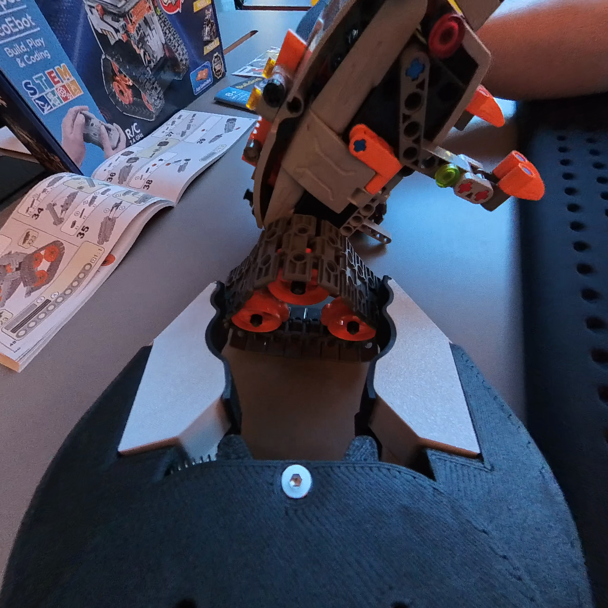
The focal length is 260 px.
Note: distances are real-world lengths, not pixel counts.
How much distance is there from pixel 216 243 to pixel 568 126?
0.37m

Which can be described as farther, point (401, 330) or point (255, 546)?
point (401, 330)

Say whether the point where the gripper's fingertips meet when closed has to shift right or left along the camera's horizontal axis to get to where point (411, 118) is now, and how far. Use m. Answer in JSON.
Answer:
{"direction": "right", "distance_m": 0.038}

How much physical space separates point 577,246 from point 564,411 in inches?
5.03

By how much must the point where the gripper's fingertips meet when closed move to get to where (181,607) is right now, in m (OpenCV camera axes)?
(-0.017, 0.059, -0.115)

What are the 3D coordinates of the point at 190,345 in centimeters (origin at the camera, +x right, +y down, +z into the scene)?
(-4.0, 1.4, 8.9)

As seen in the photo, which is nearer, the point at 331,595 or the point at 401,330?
the point at 331,595

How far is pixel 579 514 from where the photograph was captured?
0.11 meters

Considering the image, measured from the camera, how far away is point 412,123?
95 mm

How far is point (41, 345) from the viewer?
18.5 centimetres

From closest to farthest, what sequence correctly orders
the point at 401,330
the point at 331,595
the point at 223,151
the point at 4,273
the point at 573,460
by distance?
the point at 331,595 < the point at 401,330 < the point at 573,460 < the point at 4,273 < the point at 223,151

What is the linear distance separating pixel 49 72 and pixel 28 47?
0.02 m

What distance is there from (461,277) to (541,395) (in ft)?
0.30

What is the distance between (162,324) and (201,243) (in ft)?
0.27

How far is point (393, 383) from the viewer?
0.07m

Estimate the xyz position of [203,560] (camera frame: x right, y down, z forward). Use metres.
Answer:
(-0.016, 0.041, 0.041)

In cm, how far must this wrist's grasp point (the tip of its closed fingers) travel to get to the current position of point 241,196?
16.0

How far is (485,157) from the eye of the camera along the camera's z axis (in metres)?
0.27

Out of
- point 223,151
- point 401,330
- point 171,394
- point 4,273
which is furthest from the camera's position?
point 223,151

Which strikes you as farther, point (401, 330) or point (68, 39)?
point (68, 39)

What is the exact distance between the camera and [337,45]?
3.32 inches

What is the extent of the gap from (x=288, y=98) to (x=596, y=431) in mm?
201

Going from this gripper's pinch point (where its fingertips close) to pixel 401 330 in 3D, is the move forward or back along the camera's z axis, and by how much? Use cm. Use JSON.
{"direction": "back", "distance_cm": 5.8}

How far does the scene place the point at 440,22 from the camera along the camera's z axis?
0.240 ft

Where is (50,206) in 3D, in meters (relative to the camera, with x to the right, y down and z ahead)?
(-0.238, -0.091, 0.240)

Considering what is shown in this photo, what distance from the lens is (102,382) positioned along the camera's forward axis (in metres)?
0.17

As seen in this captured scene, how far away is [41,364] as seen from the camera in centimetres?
17.9
